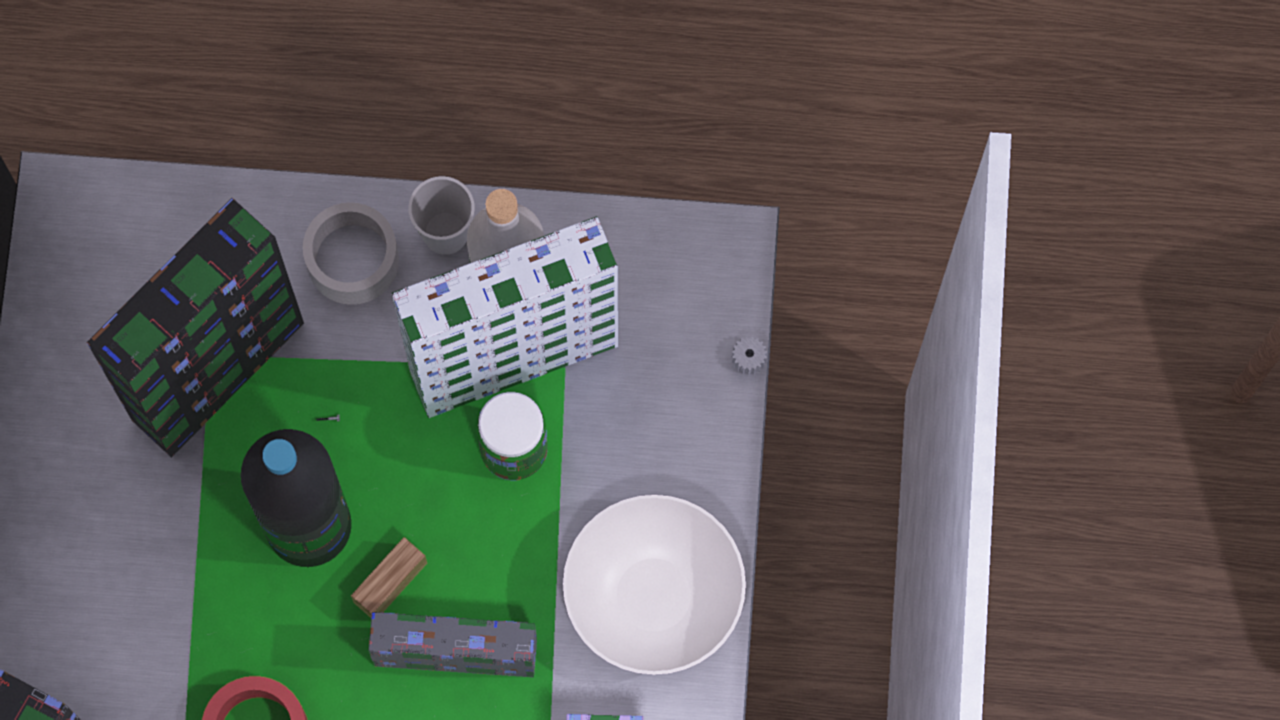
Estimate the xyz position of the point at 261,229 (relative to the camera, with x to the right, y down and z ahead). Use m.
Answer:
(-0.358, -0.123, 3.263)

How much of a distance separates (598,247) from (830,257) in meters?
1.157

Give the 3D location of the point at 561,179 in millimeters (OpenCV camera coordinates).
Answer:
(-100, -231, 4420)

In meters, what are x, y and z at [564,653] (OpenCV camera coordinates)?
(-0.076, 0.295, 3.477)

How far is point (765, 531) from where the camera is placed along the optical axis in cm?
430.5

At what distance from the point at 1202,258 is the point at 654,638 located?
4.033 ft

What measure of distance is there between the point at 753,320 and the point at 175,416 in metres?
0.602

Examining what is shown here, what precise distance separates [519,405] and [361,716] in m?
0.352

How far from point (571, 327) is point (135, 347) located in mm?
444

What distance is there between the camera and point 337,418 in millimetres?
3529

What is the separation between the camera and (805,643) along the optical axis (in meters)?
4.269

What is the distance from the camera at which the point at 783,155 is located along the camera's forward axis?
4.430 metres

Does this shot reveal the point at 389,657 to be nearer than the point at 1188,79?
Yes

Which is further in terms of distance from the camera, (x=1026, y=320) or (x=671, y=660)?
(x=1026, y=320)

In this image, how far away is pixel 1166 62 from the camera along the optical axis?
4465 mm

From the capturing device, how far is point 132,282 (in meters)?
3.573

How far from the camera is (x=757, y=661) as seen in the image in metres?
4.263

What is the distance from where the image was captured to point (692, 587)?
137.41 inches

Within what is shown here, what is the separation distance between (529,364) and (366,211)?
0.779ft

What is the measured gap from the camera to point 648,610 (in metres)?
3.484
